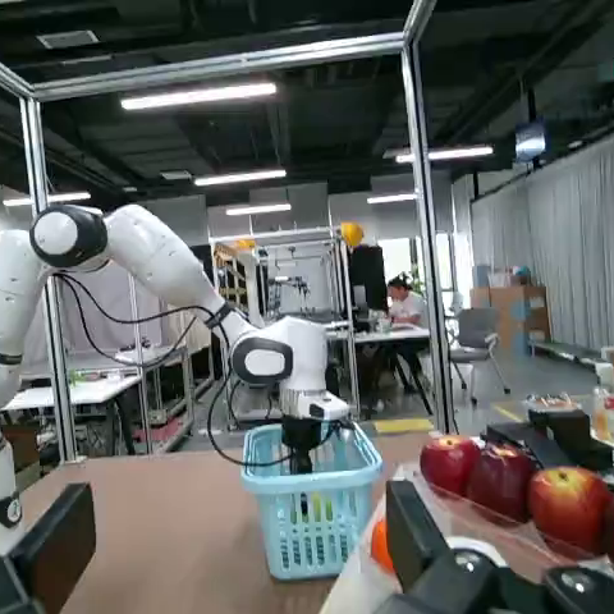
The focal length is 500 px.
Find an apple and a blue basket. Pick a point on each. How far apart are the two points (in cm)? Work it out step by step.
Apple: pixel (569, 498), depth ≈ 46.2 cm
Blue basket: pixel (316, 512), depth ≈ 75.2 cm
Difference across the image ≈ 25.0 cm
Depth difference = 75.2 - 46.2 = 29.0 cm
Distance = √(difference across the image² + depth difference²) = √(25.0² + 29.0²) = 38.3 cm
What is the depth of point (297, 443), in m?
0.850
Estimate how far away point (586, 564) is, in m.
0.445
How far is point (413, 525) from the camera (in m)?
0.112
